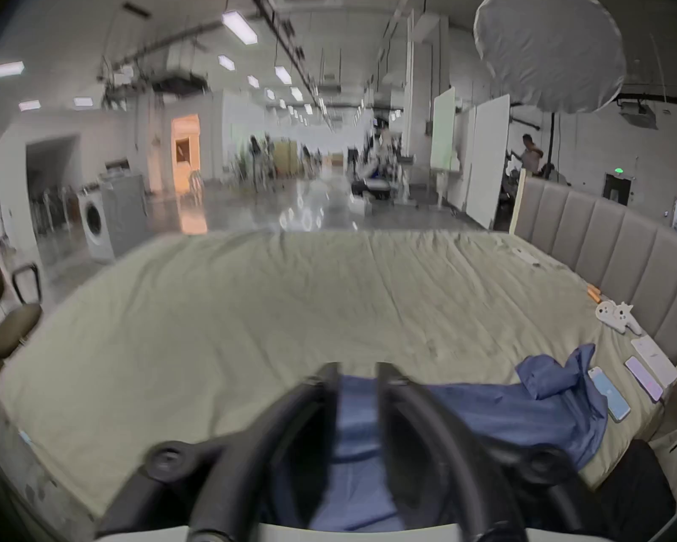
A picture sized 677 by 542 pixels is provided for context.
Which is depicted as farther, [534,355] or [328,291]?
[328,291]

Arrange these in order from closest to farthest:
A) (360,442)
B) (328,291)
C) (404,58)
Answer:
(360,442) < (328,291) < (404,58)

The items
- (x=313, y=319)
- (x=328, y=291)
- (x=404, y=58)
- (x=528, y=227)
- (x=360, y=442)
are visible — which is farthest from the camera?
(x=404, y=58)

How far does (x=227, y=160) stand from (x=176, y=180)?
1.79 metres

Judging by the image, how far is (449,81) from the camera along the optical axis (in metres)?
4.41

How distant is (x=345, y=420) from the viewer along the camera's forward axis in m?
0.31

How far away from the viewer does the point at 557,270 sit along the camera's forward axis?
0.71 m

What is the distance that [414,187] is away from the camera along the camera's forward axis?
18.166 feet

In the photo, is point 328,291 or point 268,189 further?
point 268,189

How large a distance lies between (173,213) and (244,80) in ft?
17.02

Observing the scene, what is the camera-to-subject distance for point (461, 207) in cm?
346.4

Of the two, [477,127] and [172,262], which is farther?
[477,127]

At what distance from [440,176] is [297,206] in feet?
9.18

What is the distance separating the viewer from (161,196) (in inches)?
206.64

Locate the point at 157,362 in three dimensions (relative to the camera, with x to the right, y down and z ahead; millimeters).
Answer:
(-360, 184, 373)

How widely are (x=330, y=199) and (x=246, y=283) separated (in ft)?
12.66

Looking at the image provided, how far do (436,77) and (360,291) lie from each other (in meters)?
6.60

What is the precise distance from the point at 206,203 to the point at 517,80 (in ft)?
16.49

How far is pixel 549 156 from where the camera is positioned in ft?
3.48

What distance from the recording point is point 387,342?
462mm

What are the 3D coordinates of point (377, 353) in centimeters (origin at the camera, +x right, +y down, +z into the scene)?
(7.2, 15.6, 43.6)

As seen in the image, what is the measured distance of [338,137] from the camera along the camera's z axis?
6.75m

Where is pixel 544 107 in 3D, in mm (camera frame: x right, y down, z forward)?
(1131, -910, 785)
